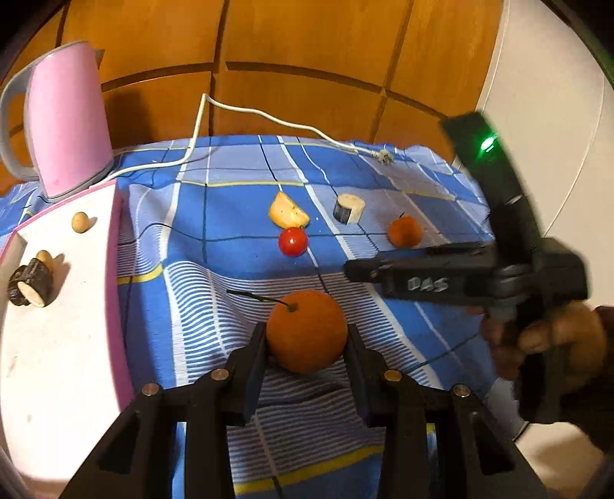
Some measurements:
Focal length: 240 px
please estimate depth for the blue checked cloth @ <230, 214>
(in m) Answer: 0.229
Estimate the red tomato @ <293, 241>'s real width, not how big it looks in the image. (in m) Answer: 0.026
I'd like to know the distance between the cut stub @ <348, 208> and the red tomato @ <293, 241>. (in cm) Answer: 9.0
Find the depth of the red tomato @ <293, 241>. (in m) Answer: 0.196
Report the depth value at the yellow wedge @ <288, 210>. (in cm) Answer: 22.2
